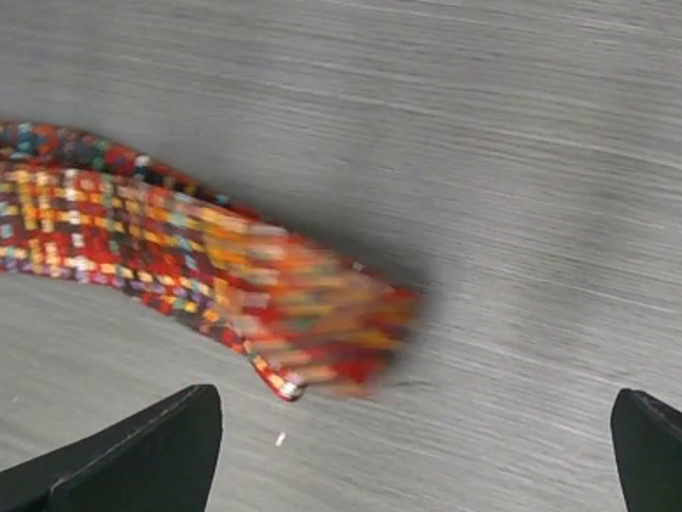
Which way should I jog the tool to line it up with the fabric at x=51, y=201, left or right? Answer in JSON.
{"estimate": "left"}

